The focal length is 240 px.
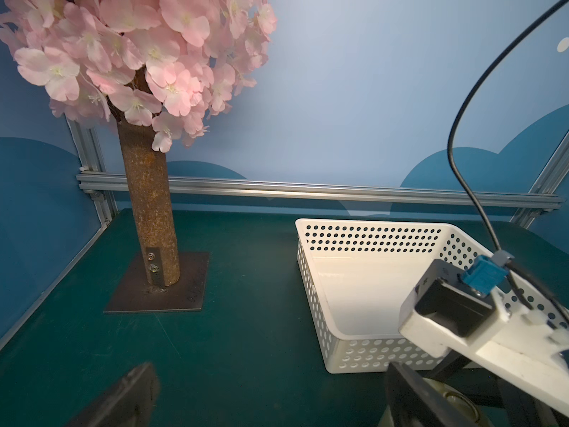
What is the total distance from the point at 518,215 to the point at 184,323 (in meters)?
0.94

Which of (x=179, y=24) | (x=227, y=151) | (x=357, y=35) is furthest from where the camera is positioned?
(x=227, y=151)

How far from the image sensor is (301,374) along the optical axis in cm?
28.4

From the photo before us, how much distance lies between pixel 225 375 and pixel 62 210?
0.45 m

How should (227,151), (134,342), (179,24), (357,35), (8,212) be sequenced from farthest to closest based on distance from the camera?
(227,151), (357,35), (8,212), (134,342), (179,24)

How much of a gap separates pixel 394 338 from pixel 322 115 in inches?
18.11

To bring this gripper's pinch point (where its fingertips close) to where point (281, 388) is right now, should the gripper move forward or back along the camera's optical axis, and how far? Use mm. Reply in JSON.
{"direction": "forward", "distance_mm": 177}

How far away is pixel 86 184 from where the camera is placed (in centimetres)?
50.0

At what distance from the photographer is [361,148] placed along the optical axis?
2.025 feet

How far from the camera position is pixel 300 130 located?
0.58 meters

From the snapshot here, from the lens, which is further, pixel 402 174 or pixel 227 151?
pixel 402 174

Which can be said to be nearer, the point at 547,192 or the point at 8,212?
the point at 8,212

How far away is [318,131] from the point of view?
588mm

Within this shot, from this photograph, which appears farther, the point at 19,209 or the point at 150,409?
the point at 19,209

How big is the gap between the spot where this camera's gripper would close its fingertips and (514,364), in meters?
0.14

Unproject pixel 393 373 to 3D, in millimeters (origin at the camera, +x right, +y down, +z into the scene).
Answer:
(41, 57, 89)

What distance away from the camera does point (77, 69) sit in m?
0.20

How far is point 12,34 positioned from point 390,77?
1.921ft

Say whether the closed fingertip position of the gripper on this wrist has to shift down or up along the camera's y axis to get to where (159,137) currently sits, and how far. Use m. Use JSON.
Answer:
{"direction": "up", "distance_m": 0.131}

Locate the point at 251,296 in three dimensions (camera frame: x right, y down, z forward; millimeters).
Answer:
(-54, 127, 376)

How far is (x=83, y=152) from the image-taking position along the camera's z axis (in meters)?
0.50

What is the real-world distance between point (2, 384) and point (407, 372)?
404 mm

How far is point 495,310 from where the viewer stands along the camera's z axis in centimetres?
13.4

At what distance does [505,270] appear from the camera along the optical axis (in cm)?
13.1

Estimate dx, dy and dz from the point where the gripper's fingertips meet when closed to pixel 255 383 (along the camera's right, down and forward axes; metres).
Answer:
(-0.029, 0.131, 0.178)

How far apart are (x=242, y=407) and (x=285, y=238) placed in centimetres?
31.6

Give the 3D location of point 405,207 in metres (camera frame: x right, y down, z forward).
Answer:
(0.341, -0.013, 0.703)
